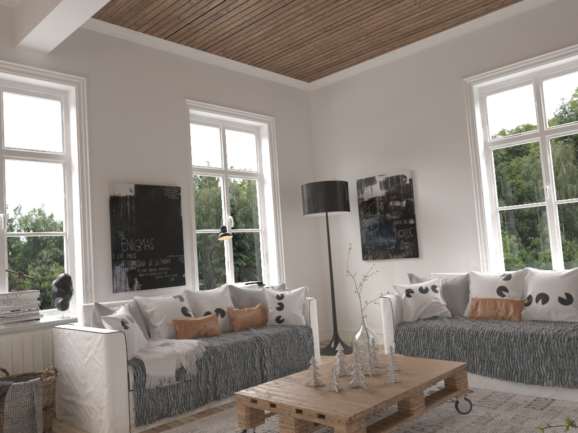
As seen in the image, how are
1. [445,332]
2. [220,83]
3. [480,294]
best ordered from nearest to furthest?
[445,332], [480,294], [220,83]

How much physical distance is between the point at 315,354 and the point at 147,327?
143 cm

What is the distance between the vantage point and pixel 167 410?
321cm

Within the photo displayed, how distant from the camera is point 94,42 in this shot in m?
4.21

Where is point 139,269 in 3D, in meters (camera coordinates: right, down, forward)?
(-1.27, 0.45, 4.25)

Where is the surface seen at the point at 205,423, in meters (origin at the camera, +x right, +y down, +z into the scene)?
(-0.53, 1.31, 3.17)

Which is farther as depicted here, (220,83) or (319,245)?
(319,245)

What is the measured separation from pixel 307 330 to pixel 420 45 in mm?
3069

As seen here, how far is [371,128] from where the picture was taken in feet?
18.2

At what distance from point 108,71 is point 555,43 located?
3.81m

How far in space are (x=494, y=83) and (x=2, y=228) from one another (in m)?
4.41

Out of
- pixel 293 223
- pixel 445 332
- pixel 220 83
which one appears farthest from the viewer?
pixel 293 223

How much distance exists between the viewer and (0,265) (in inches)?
145

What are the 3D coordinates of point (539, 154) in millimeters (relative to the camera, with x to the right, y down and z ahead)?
(2261, -563, 4521)

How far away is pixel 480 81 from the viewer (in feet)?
15.5

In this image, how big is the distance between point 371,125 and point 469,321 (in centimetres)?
259

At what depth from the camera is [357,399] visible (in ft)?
8.02

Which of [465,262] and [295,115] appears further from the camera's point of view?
[295,115]

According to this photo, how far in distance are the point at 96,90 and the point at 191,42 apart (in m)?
1.06

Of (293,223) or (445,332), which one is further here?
(293,223)

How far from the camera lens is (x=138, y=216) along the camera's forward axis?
429cm

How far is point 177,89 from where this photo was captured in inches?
188

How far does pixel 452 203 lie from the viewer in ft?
16.0
